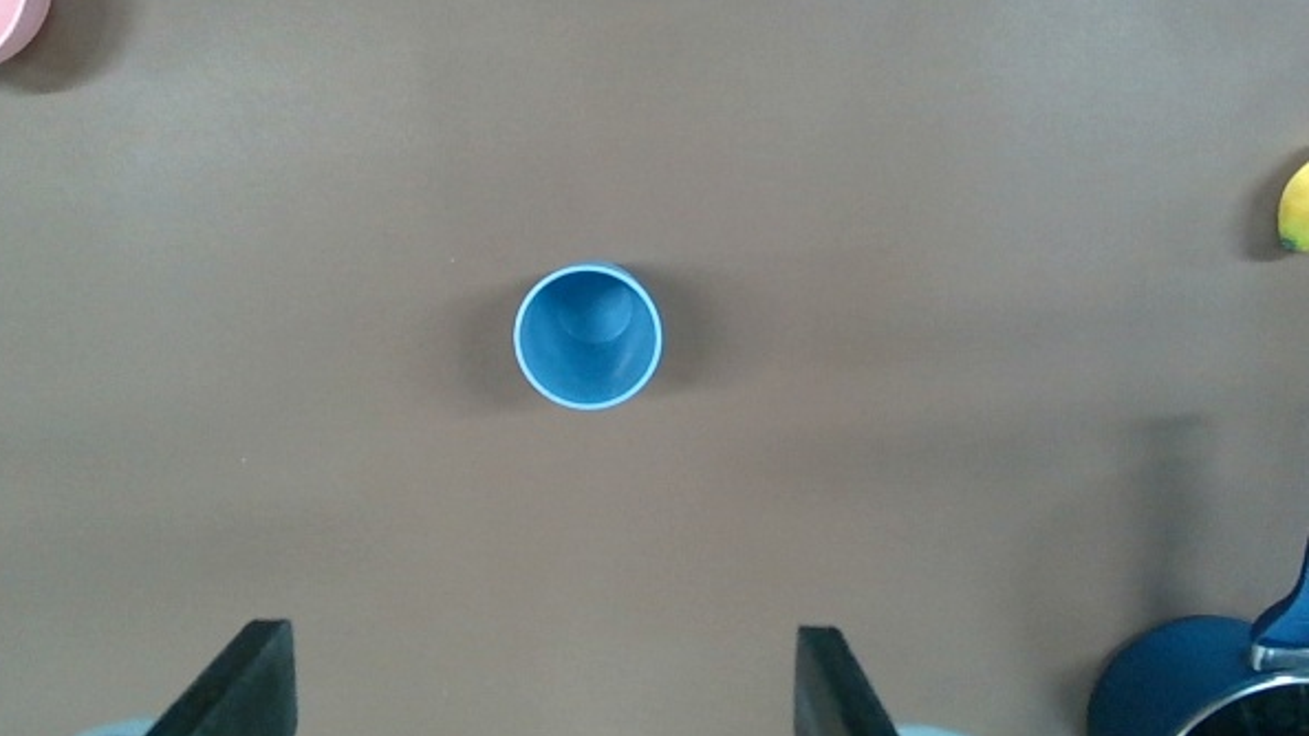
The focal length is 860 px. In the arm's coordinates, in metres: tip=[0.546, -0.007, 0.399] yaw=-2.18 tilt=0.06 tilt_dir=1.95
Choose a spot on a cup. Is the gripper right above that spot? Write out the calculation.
Cup: pixel (587, 322)
Spot straight below the gripper: (606, 327)
Error right in the picture ~ -0.012 m
Error up in the picture ~ 0.004 m
Picture right, in the arm's axes = (cos(yaw), sin(yaw)) = (cos(-2.18), sin(-2.18)) = (-0.572, -0.820)
Picture up, in the arm's axes = (-sin(yaw), cos(yaw)) = (0.820, -0.572)
Move = error right * picture right + error up * picture up = -0.012 * (-0.572, -0.820) + 0.004 * (0.820, -0.572) = (0.010, 0.008) m
Target = tip + move = (0.546, -0.007) + (0.010, 0.008) = (0.556, 0.001) m
Distance to move = sqrt(0.010**2 + 0.008**2) = 0.013 m
Lined up (within 0.02 m)? 0.013 < 0.02, so yes
